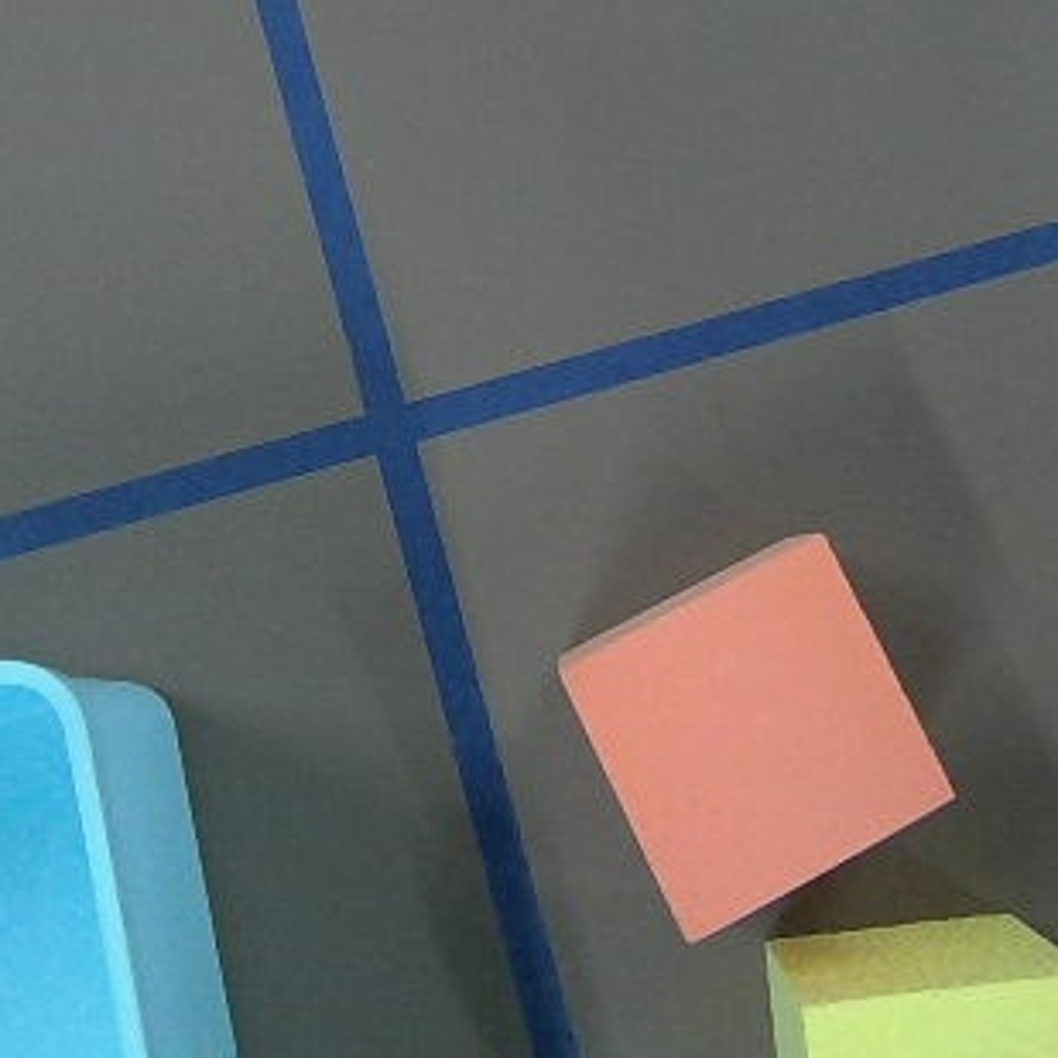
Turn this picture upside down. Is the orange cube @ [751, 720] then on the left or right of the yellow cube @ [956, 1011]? right
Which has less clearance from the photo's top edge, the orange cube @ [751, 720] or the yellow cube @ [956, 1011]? the orange cube
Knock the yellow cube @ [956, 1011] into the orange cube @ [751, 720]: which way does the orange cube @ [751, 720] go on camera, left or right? left
